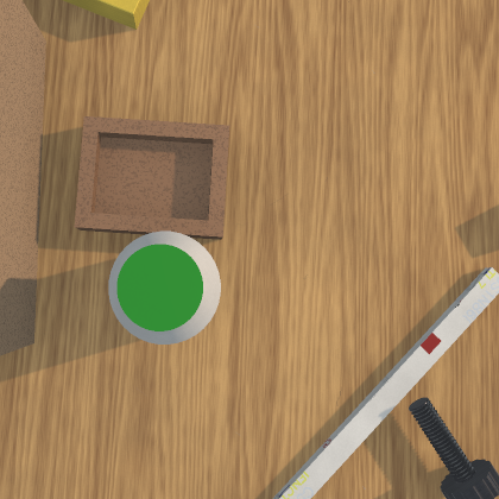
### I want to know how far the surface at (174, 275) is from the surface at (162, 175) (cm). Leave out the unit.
14

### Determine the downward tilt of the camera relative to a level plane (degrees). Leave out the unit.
84

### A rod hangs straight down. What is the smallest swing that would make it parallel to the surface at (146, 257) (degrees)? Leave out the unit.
90

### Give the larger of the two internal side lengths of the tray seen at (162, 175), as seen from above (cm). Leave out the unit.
6

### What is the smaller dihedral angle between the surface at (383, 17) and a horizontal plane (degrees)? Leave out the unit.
0

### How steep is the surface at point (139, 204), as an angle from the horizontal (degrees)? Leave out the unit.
0

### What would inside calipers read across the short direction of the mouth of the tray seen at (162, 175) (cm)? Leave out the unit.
4

